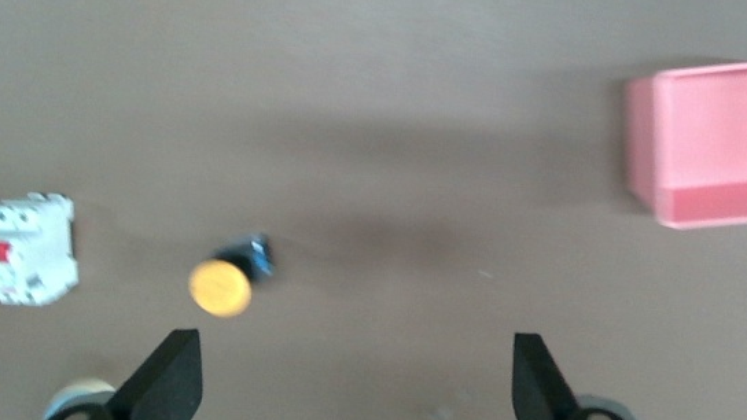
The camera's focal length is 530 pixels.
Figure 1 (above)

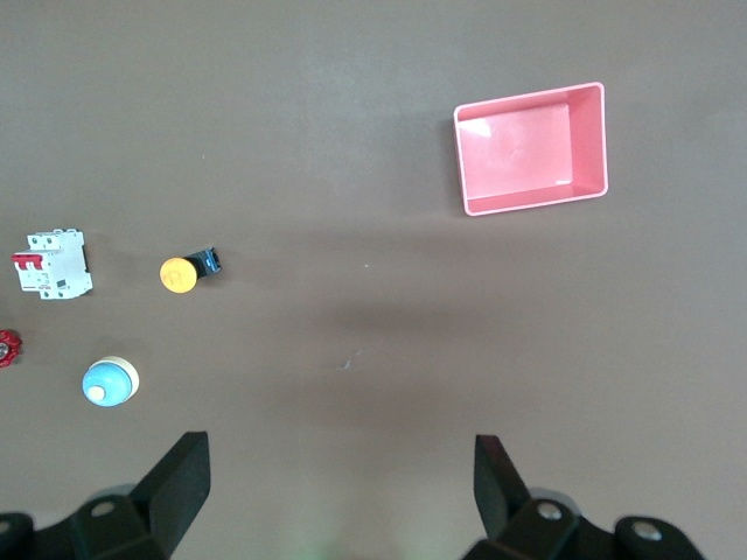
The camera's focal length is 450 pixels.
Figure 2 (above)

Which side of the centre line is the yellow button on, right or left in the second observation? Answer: left
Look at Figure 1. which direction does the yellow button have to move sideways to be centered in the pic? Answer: right
